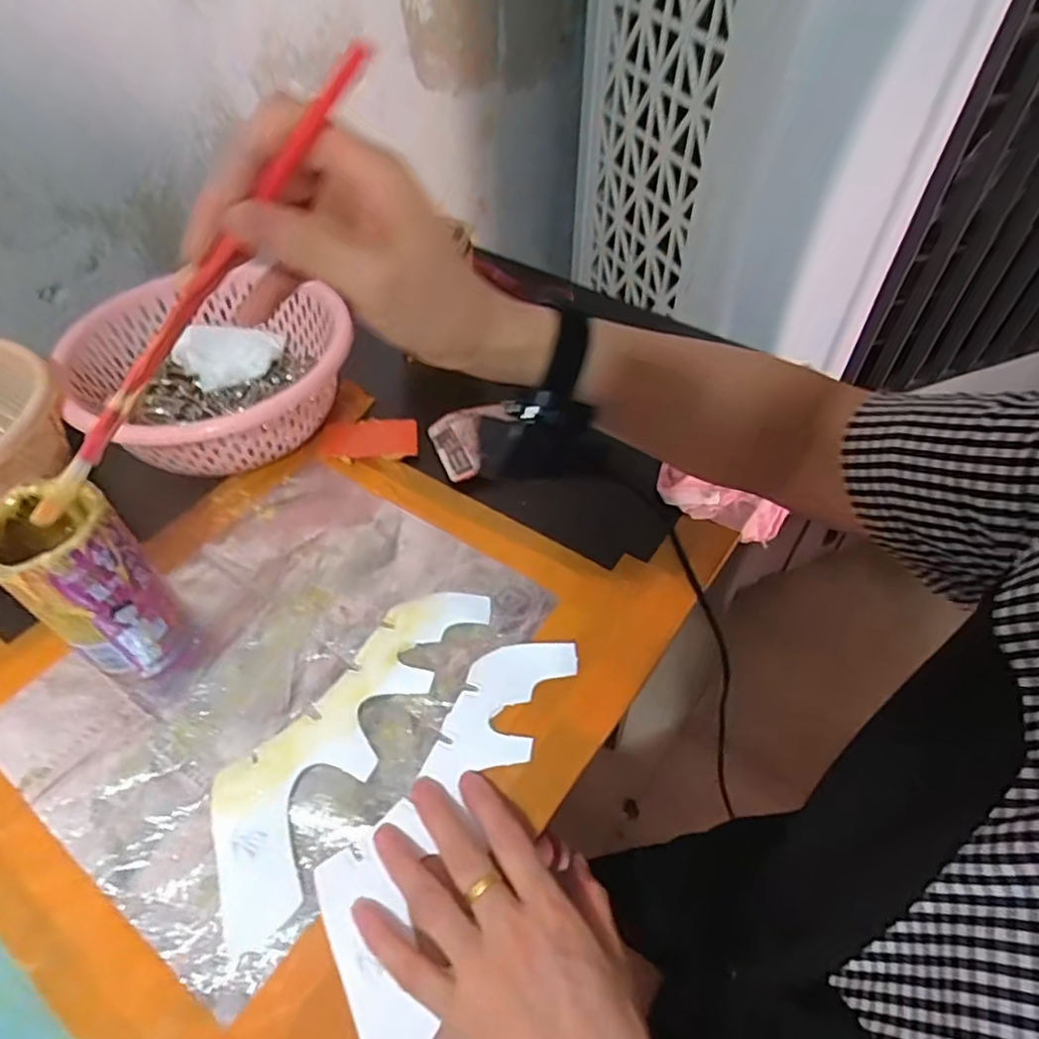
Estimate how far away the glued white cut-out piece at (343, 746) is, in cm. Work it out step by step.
Opposite edges: (468, 593), (228, 952)
Real size parallel to the image plane ~ 26.1 cm
Apparent size = sqrt((468 - 228)**2 + (952 - 593)**2) = 432 px
Focal length ~ 650 px
Distance from the camera = focal length * real size / apparent size = 650 * 26.1 / 432 = 39.3 cm
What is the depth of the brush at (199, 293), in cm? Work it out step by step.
Opposite edges: (367, 45), (37, 526)
Real size parallel to the image plane ~ 24.9 cm
Apparent size = sqrt((367 - 37)**2 + (526 - 45)**2) = 583 px
Distance from the camera = focal length * real size / apparent size = 650 * 24.9 / 583 = 27.8 cm
